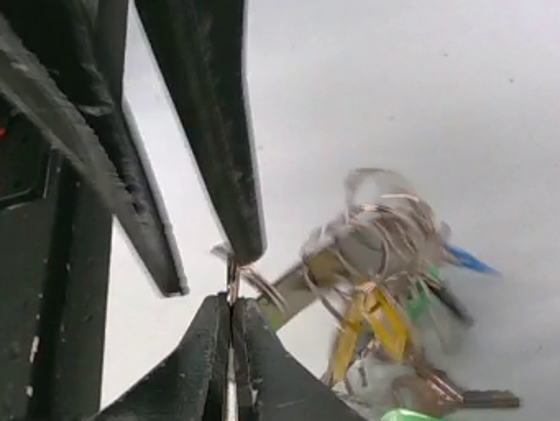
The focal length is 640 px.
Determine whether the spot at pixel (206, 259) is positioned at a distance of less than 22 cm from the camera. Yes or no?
no

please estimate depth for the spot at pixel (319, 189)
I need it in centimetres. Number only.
36.4

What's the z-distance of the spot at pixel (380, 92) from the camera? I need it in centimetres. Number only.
39.3

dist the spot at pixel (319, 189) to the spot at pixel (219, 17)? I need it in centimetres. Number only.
25.6

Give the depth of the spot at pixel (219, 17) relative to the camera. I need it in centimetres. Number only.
11.1

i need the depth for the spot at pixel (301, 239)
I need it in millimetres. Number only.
347

